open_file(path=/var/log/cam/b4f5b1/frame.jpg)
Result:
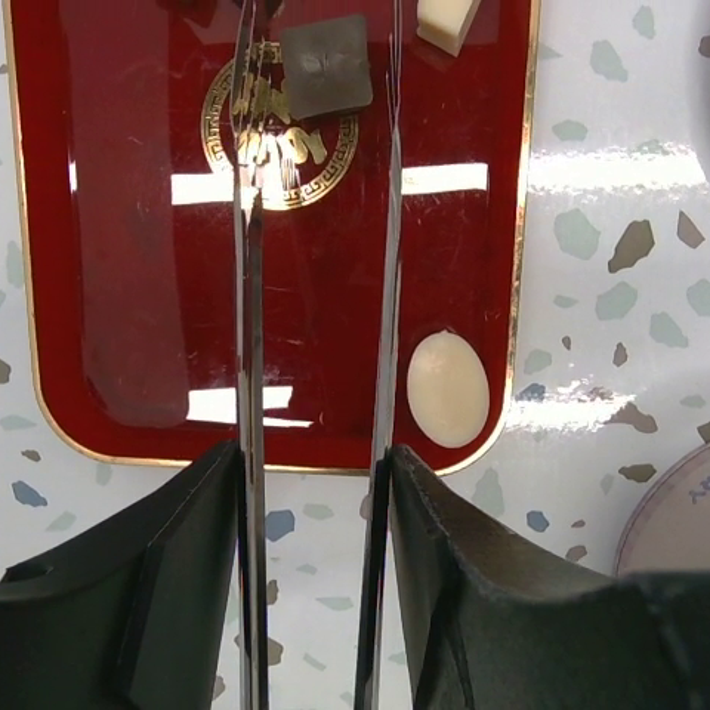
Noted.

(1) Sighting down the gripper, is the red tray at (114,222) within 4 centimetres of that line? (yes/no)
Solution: No.
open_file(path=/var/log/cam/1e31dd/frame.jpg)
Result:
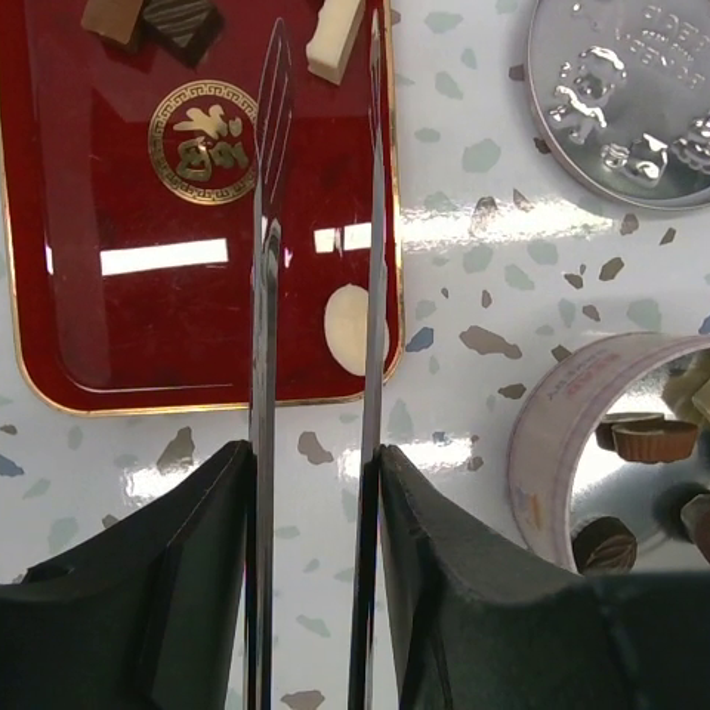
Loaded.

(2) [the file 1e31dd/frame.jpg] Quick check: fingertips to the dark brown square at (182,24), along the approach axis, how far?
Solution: Around 18.5 centimetres forward.
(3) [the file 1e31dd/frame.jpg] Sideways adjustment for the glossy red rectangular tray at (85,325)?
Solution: About 11.1 centimetres to the left.
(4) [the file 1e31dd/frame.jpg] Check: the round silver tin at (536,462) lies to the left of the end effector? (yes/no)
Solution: No.
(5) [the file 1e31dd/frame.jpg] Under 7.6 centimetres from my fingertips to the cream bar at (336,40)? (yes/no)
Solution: No.
